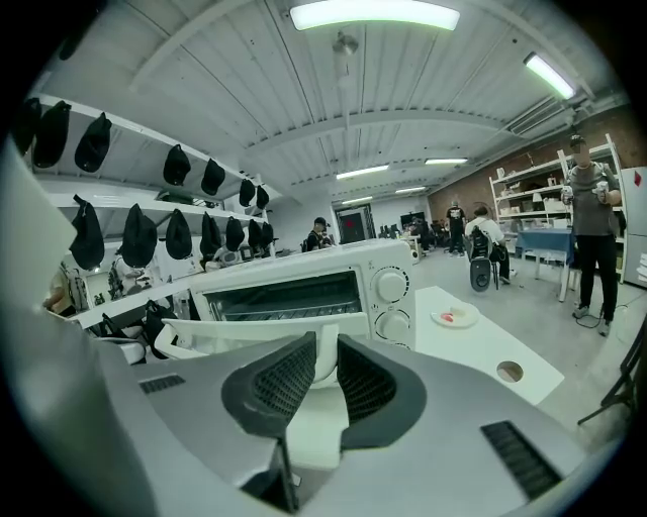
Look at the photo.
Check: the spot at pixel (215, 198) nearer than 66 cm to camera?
No.

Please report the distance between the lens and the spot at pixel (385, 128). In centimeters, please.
213.3 cm from the camera.

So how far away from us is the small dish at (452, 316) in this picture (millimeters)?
It's roughly 368 mm from the lens.

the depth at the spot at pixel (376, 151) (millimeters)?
Looks like 2946 mm.

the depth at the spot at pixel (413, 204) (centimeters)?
It's about 445.4 cm away.

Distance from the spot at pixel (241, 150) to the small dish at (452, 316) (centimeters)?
It comes to 313.9 cm.

